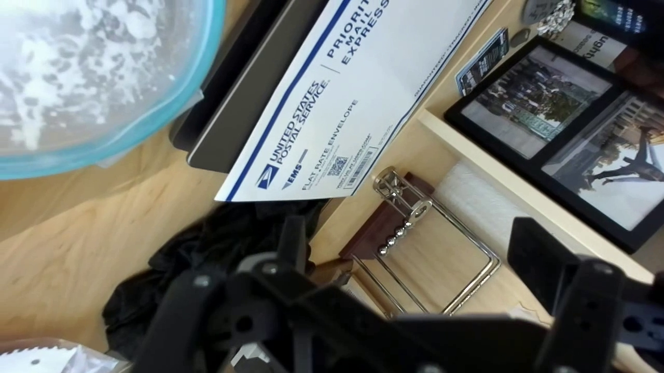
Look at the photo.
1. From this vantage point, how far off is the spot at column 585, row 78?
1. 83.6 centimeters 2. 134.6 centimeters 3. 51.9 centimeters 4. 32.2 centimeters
3. 51.9 centimeters
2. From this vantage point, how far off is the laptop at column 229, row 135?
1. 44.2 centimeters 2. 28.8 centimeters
2. 28.8 centimeters
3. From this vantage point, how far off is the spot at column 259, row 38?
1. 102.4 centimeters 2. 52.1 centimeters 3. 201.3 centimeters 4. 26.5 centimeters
4. 26.5 centimeters
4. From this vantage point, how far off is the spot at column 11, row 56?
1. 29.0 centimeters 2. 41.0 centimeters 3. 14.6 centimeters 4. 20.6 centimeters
3. 14.6 centimeters
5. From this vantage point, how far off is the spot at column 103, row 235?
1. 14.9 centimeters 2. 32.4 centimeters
2. 32.4 centimeters
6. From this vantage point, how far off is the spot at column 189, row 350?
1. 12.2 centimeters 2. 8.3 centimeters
2. 8.3 centimeters
